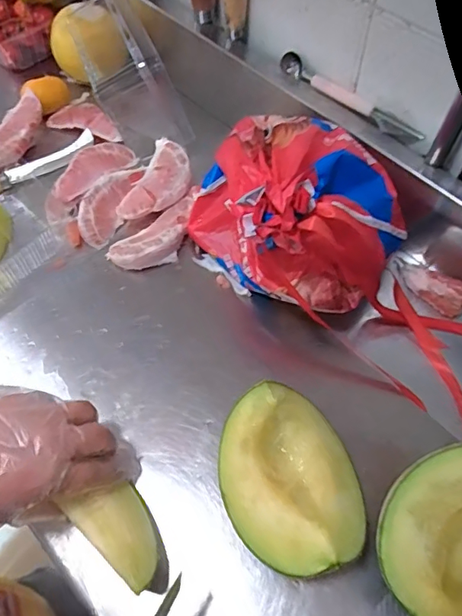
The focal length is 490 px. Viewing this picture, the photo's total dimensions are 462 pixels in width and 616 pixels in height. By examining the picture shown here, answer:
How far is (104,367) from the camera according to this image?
449 mm

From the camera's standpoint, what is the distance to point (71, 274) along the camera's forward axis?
1.663 feet

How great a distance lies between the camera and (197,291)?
0.49 metres

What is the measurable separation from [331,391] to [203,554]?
17.3 cm

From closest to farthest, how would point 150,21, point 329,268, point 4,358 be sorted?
1. point 329,268
2. point 4,358
3. point 150,21

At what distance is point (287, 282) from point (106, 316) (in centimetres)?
18.0

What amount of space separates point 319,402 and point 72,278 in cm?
27.6

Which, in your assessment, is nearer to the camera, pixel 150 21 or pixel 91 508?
pixel 91 508

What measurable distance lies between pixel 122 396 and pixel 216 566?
158 mm

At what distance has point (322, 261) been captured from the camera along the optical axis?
401mm

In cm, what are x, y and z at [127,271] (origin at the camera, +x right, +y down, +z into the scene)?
(-10.5, -3.7, 50.0)

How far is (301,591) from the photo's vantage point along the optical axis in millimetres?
361

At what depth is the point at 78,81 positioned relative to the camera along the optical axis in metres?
0.64

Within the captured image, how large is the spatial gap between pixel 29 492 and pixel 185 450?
0.450ft

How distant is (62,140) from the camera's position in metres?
0.59

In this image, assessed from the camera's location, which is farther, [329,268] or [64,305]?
[64,305]

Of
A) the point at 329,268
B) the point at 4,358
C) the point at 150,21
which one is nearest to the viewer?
the point at 329,268

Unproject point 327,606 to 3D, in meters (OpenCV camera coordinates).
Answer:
(0.070, 0.217, 0.356)

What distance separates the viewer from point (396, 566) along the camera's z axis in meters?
0.32

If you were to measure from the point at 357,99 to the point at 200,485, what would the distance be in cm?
38.4

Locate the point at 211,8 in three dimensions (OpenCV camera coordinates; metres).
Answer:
(-0.021, -0.325, 0.532)

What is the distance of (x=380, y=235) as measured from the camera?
1.323 feet

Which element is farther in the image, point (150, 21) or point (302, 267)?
point (150, 21)
